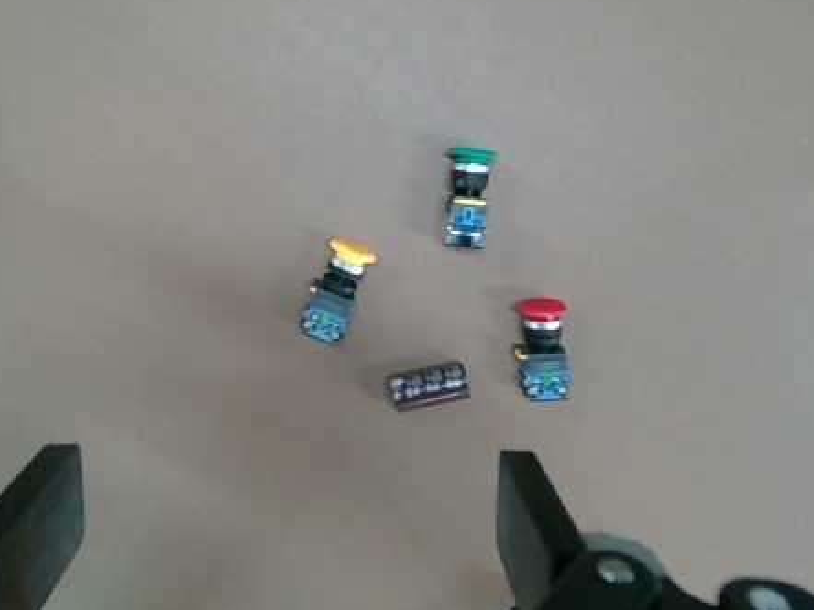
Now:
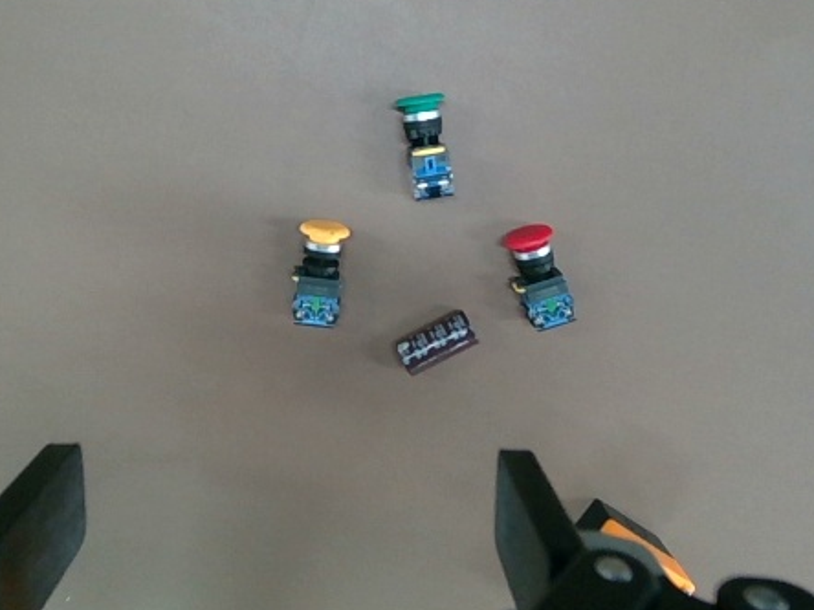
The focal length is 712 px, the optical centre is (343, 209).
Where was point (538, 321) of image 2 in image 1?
[531, 391]
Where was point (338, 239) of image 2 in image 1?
[363, 262]
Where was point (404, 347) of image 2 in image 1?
[397, 382]
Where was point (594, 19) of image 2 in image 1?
[652, 121]
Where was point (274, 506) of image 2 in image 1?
[230, 507]
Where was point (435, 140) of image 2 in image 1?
[478, 193]
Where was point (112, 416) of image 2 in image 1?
[101, 377]
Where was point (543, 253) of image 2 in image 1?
[552, 327]
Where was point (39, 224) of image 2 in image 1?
[87, 176]
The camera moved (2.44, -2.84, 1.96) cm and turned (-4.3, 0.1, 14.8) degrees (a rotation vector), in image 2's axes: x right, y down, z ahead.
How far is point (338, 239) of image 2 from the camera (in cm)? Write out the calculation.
Same point in image 1: (363, 262)
Lens distortion: small
Corrected for the turn = (363, 262) rotated by (4.3, -0.1, -14.8) degrees = (368, 202)
Parallax in y = 202 - 239 = -37 px
Pixels from centre = 202 - 209 = -7 px
Depth = (focal length × move down - pixels from centre × move ahead) / parallax = (712 × (-2.84) - (-7) × 1.96) / (-37) = (-2022.08 - (-13.72)) / (-37) = -2008.36 / (-37) = 54.3 cm
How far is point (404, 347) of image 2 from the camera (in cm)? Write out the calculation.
Same point in image 1: (397, 382)
Lens distortion: small
Corrected for the turn = (397, 382) rotated by (4.3, -0.1, -14.8) degrees = (430, 308)
Parallax in y = 308 - 347 = -39 px
Pixels from centre = 308 - 209 = 99 px
Depth = (focal length × move down - pixels from centre × move ahead) / parallax = (712 × (-2.84) - 99 × 1.96) / (-39) = (-2022.08 - 194.04) / (-39) = -2216.12 / (-39) = 56.8 cm
